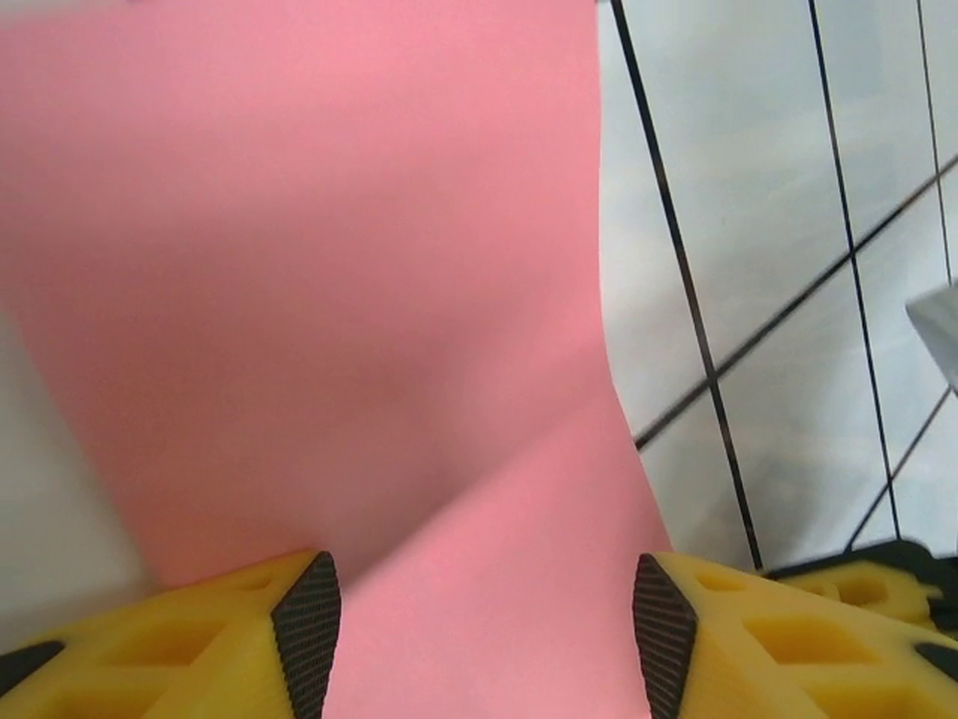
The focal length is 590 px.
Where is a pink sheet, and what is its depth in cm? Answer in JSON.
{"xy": [301, 225], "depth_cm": 9.3}
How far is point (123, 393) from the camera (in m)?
0.079
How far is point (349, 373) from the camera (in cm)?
9.8
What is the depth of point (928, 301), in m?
0.122
